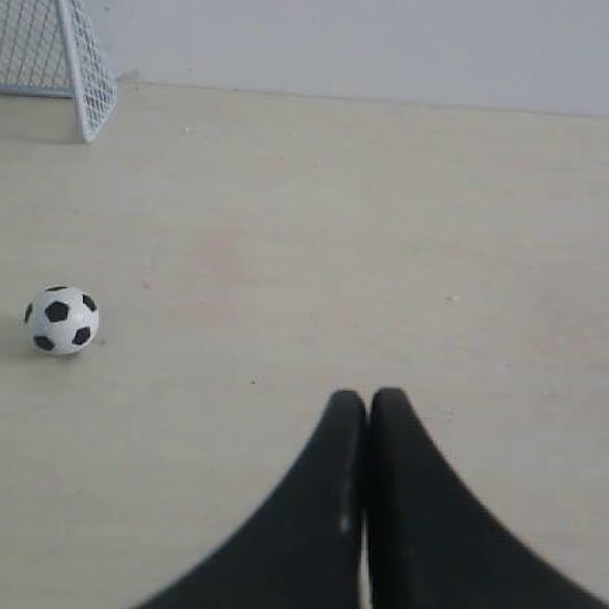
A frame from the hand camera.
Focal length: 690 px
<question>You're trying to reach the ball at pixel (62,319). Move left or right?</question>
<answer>Left.</answer>
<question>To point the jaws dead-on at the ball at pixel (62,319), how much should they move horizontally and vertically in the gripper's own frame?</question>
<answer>Left: 154 mm, then down: 81 mm.</answer>
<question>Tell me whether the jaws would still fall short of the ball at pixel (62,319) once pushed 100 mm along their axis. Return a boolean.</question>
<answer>True</answer>
